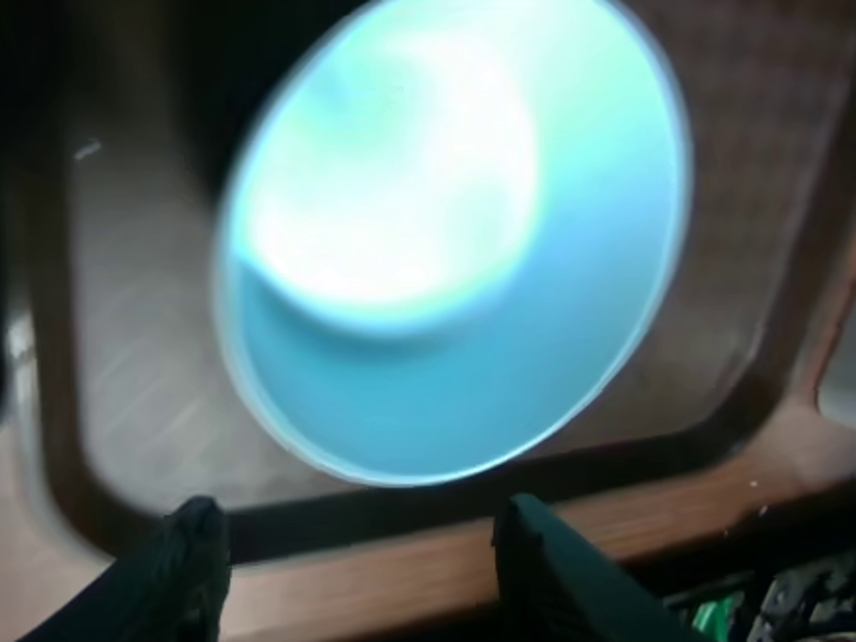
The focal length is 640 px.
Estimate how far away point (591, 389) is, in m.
0.17
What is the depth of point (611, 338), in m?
0.17
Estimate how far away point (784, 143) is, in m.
0.24
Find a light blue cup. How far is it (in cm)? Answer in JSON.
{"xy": [457, 205], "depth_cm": 18.8}
